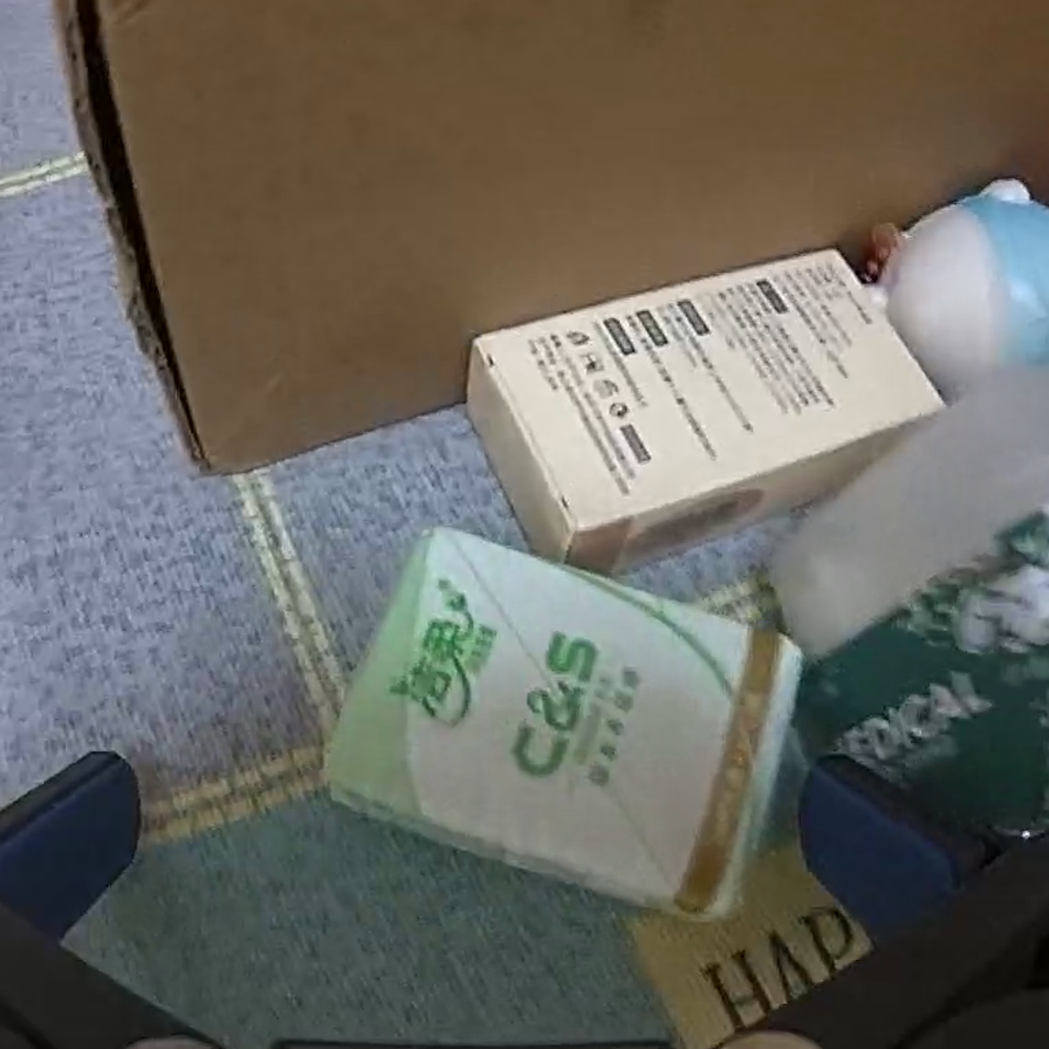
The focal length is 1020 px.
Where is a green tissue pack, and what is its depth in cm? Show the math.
Location: (564, 712)
Endpoints: (523, 869), (615, 582)
Span in pixels = sqrt((615 - 523)^2 + (869 - 582)^2) = 301 px
Actual span: about 4.5 cm
Distance from the camera = focal length * actual span / span in pixels = 1020 * 4.5 / 301 = 15.2 cm
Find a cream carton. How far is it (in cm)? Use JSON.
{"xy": [701, 410], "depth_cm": 16.4}
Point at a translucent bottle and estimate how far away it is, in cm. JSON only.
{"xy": [1031, 615], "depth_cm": 11.2}
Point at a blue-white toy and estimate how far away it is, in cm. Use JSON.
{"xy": [1005, 277], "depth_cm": 16.6}
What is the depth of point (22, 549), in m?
0.165
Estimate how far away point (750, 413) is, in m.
0.164
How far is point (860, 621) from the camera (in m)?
0.141
